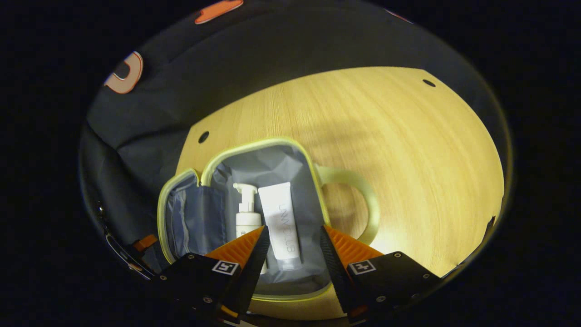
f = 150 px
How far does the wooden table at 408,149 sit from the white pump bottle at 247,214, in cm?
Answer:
31.0
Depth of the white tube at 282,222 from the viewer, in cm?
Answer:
20.9
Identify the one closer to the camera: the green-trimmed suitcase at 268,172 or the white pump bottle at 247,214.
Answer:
white pump bottle
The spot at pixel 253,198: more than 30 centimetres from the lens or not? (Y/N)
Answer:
N
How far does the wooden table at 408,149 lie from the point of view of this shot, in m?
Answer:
0.203
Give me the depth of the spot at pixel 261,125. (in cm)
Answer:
33.1
